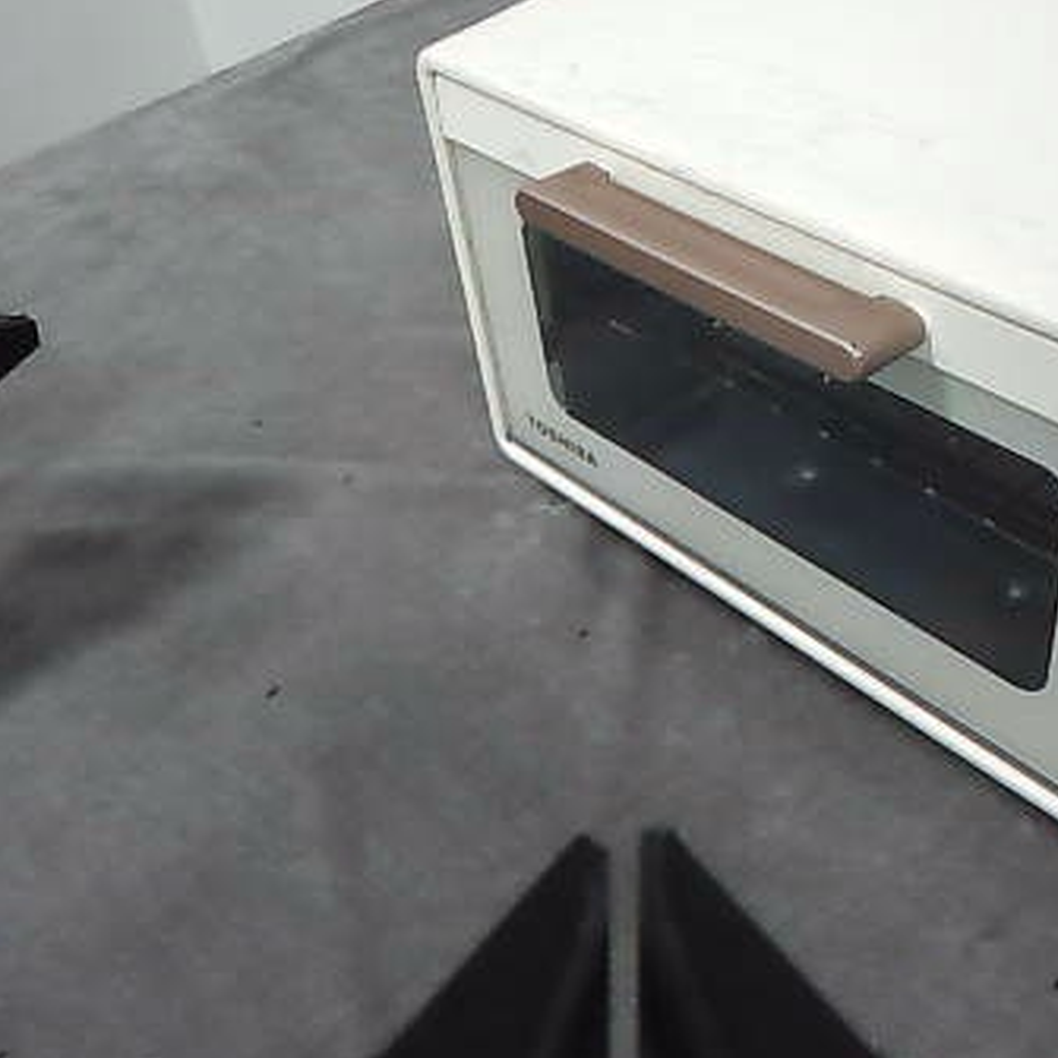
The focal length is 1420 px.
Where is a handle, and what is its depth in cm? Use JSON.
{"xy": [838, 330], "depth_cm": 35.9}
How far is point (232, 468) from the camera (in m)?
0.64
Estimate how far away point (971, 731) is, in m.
0.46
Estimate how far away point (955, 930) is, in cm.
44.2
